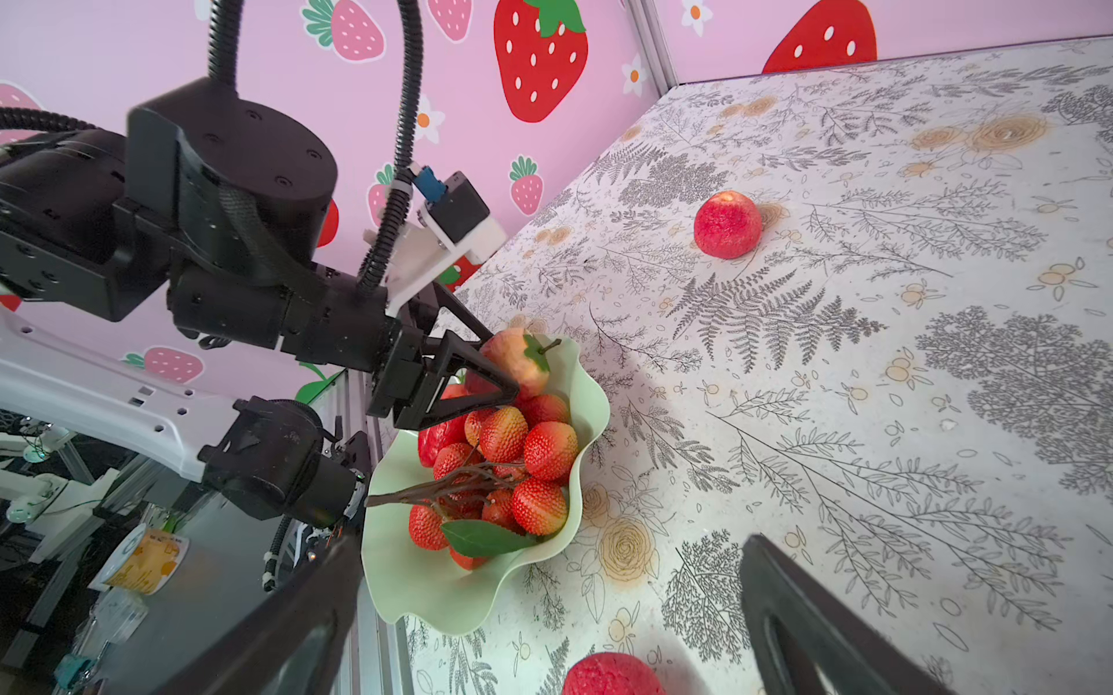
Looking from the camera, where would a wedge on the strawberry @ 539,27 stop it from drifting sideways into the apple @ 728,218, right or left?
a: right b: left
a
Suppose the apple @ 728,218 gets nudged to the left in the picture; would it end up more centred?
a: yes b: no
a
